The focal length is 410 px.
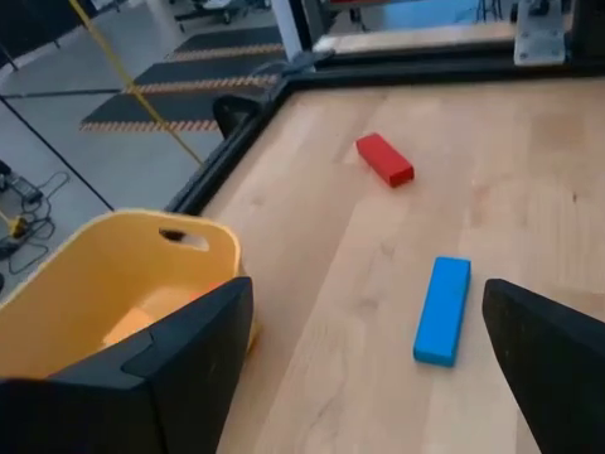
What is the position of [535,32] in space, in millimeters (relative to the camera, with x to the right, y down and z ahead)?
(278, -233, 467)

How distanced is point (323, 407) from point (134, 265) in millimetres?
186

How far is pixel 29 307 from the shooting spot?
0.281 metres

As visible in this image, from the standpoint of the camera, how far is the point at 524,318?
0.278 ft

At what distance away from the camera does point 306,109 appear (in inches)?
20.63

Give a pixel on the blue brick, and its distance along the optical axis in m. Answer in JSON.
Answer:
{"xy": [443, 309], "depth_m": 0.254}

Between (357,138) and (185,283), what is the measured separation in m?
0.237

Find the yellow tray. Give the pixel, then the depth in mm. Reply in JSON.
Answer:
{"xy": [117, 290], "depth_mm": 332}

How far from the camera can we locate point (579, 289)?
9.90 inches

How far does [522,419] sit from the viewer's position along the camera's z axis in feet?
0.687

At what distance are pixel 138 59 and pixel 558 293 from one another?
405.6cm

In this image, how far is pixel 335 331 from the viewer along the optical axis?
28.2 cm

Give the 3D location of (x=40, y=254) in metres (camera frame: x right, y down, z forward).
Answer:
(-1.306, 0.136, 2.138)

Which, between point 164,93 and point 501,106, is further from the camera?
point 164,93

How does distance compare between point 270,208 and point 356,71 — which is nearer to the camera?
point 270,208

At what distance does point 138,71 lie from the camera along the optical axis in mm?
3481

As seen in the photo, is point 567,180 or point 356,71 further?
point 356,71

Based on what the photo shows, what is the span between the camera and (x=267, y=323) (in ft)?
0.994

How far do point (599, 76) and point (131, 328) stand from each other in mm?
503
